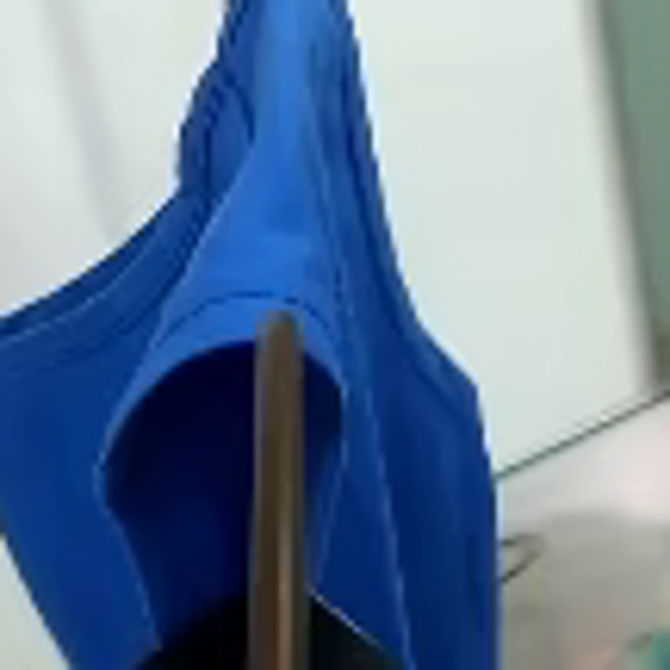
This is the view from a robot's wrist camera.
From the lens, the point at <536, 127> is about 47.4 in away.
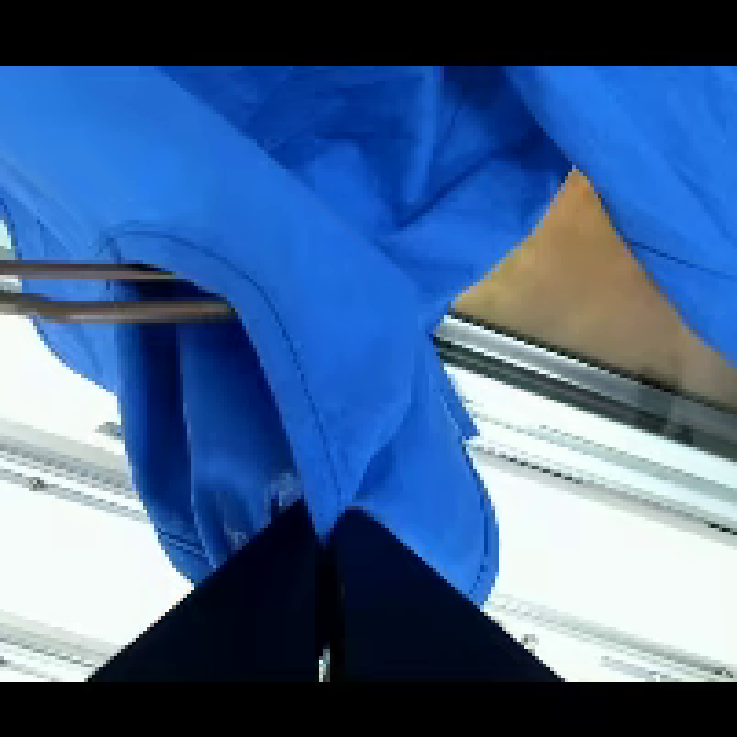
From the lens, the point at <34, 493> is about 18.4 in away.
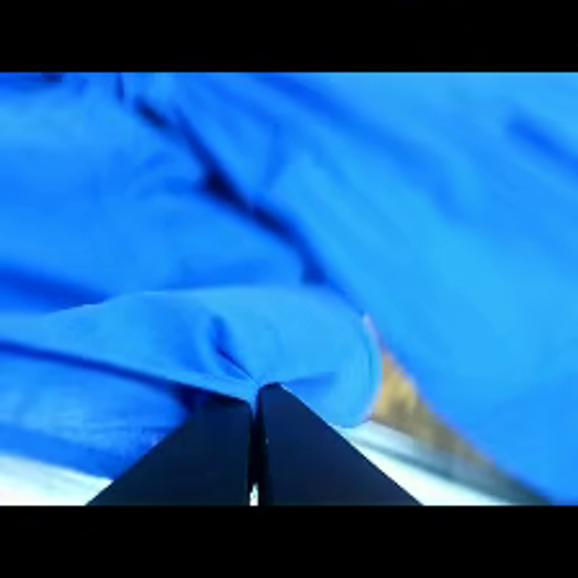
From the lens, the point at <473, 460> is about 20.2 in away.
